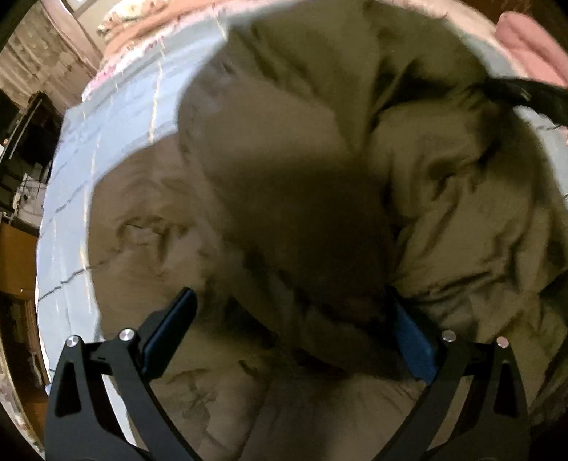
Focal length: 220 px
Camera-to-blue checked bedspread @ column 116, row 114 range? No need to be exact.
13in
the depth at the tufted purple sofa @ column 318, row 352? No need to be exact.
no tufted purple sofa visible
